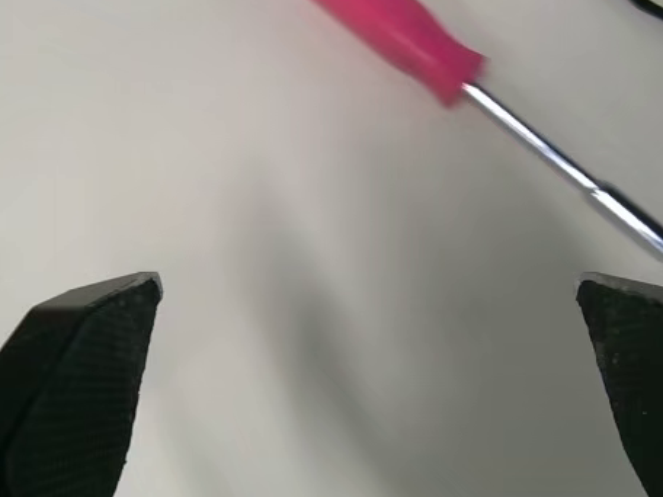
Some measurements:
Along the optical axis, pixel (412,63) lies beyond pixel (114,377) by 4.6 inches.
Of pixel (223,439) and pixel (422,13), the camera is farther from pixel (422,13).
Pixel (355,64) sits 8.1 inches from the camera.
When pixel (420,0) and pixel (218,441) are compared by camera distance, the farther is pixel (420,0).
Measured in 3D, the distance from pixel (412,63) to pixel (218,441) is 5.4 inches.
